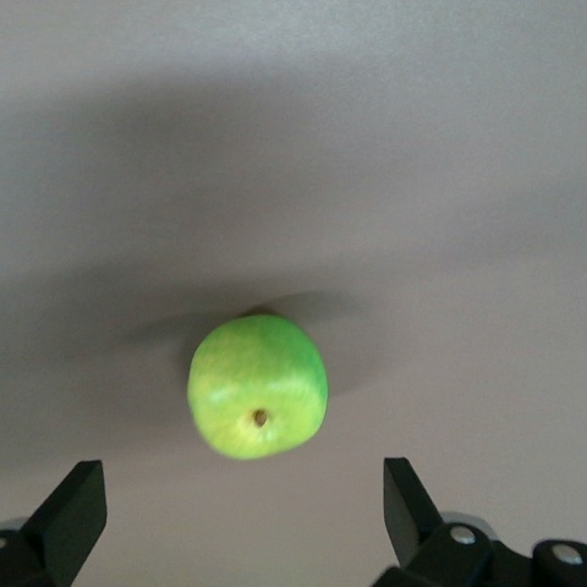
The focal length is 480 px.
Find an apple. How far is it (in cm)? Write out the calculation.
Location: (257, 387)
Edge pixels: (236, 319), (276, 453)
Size in the image = sqrt((276 - 236)^2 + (453 - 319)^2) = 140 px
True size: about 8.2 cm
Distance = focal length * true size / size in the image = 480 * 8.2 / 140 = 28.1 cm
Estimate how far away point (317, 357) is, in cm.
28.3
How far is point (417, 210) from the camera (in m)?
0.28
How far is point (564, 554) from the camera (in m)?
0.09
